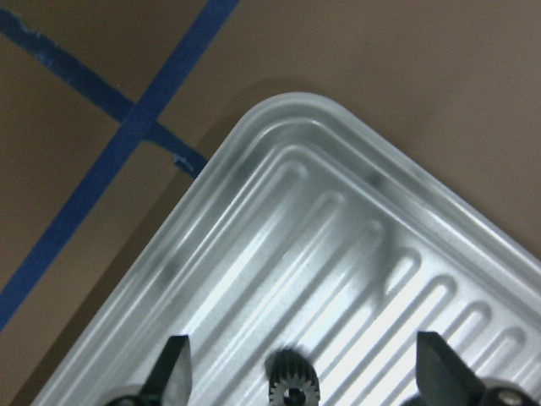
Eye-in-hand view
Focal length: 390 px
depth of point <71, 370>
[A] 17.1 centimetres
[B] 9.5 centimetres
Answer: A
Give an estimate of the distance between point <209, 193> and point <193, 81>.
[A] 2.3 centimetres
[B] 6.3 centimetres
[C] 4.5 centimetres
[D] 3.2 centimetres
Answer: C
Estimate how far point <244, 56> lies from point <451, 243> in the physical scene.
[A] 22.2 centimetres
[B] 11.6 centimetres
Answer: B
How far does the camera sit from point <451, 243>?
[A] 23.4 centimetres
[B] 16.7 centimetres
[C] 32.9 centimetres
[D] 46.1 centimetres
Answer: B
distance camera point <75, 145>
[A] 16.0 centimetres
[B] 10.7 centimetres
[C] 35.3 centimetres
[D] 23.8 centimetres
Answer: A
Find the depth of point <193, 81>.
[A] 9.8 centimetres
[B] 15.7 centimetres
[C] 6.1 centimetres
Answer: B
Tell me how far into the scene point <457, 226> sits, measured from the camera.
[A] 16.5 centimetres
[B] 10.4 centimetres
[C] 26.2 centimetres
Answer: A
